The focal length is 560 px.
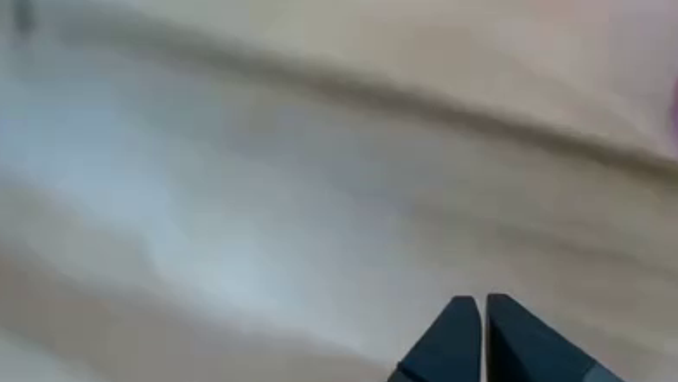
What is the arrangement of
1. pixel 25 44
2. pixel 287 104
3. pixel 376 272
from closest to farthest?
pixel 376 272 < pixel 287 104 < pixel 25 44

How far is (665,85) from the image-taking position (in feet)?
0.590

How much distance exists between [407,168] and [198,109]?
0.354 ft

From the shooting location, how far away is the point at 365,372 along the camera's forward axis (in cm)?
23.4

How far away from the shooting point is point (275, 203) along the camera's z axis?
0.263 m

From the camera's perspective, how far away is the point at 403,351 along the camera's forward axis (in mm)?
231

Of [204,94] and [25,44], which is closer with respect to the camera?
[204,94]

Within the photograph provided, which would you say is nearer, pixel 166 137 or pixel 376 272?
pixel 376 272

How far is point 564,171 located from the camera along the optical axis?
225 millimetres

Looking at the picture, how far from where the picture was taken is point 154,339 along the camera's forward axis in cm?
26.7

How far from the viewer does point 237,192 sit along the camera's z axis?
10.63 inches

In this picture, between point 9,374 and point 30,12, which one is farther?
point 30,12

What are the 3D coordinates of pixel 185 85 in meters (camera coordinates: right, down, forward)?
(-0.072, -0.051, 0.291)

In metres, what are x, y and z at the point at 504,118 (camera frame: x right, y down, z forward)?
(0.061, -0.027, 0.201)

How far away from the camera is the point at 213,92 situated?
285 millimetres

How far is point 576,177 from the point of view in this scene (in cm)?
22.3

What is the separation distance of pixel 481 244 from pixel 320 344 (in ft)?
0.266

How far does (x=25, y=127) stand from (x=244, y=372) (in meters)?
0.174

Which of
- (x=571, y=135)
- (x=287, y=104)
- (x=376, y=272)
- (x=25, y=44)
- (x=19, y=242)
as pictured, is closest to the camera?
(x=571, y=135)

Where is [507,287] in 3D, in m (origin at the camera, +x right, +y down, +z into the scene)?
(0.070, 0.040, 0.223)

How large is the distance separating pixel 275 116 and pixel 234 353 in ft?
0.358

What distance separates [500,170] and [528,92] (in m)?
0.048

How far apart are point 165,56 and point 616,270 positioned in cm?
23.5
